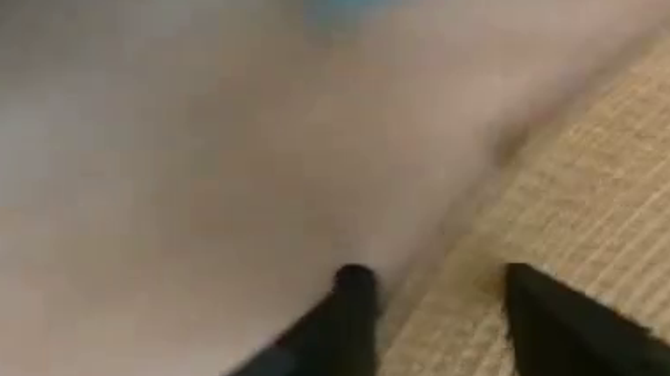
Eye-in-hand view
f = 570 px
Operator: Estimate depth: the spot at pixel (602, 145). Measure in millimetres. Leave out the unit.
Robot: 111
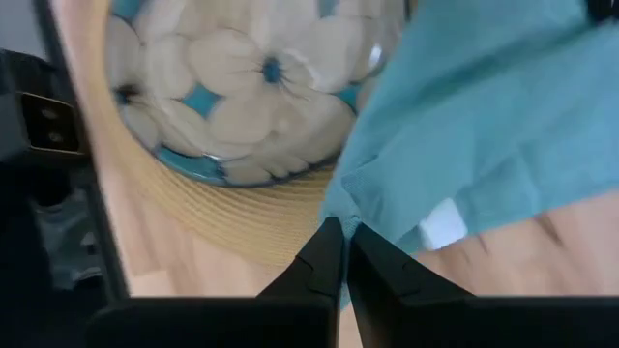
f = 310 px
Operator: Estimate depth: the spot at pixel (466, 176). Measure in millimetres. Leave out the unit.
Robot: 189
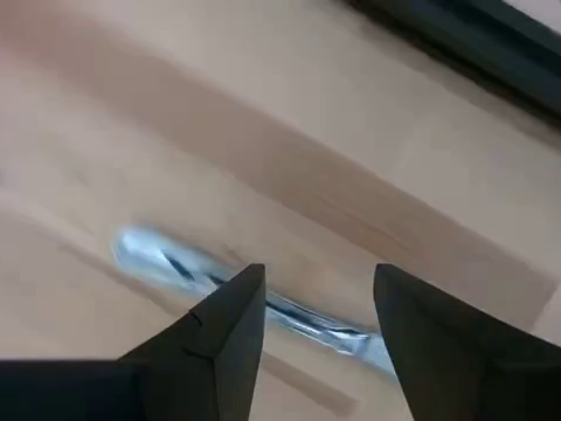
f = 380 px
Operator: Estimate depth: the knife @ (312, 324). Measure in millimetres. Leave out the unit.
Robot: 158
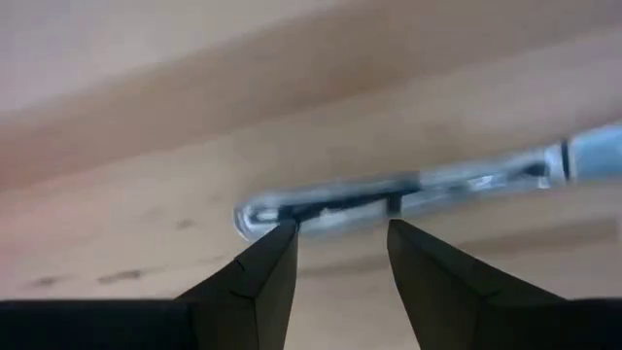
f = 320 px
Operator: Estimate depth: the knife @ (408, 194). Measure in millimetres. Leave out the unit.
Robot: 109
